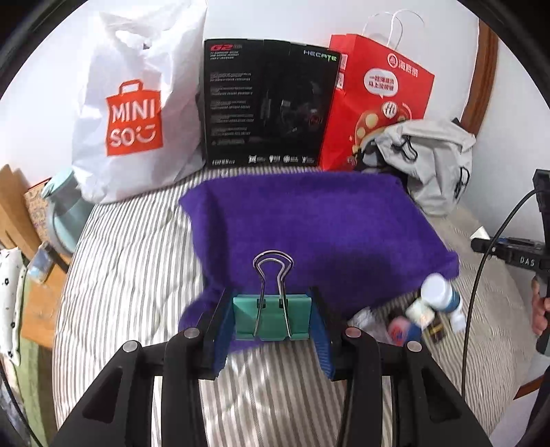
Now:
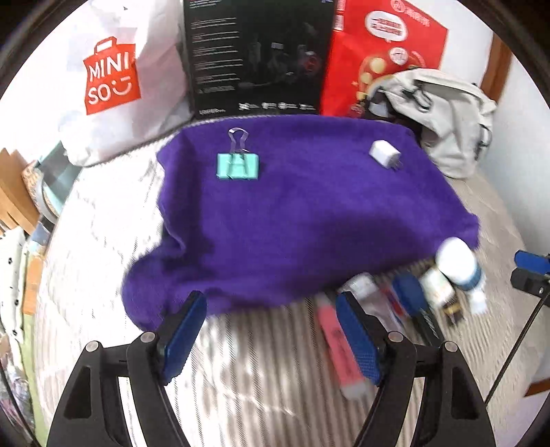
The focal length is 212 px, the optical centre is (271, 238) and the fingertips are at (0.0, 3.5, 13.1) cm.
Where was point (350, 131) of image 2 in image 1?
[347, 185]
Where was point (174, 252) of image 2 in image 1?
[214, 298]
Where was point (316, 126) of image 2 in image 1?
[319, 180]
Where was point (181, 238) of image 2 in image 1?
[220, 284]
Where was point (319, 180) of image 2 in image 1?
[323, 230]
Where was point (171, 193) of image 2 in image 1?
[205, 243]
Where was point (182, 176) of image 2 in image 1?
[211, 228]
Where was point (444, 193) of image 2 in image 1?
[427, 234]
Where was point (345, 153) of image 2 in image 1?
[343, 204]
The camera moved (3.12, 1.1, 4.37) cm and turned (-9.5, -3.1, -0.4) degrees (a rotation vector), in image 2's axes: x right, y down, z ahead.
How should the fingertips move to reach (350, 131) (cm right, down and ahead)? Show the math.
Match in image 1: (347, 185)
Lens distortion: too large to triangulate
Depth by eye: about 26.0 cm
Right of the camera: about 11.3 cm
Down from the camera: about -15.3 cm
Offset = (right, down, depth) - fingertips = (11.3, -15.3, 26.0) - (0.0, 3.5, 13.1) = (11.3, -18.8, 12.9) cm
Between the fingers? no
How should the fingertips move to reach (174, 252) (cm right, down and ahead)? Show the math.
Match in image 1: (214, 298)
Lens distortion: too large to triangulate
Depth by eye: about 14.0 cm
Right of the camera: about -7.0 cm
Down from the camera: about 1.0 cm
Offset = (right, down, depth) - fingertips = (-7.0, 1.0, 14.0) - (0.0, 3.5, 13.1) = (-7.0, -2.5, 0.9) cm
Between the fingers? no
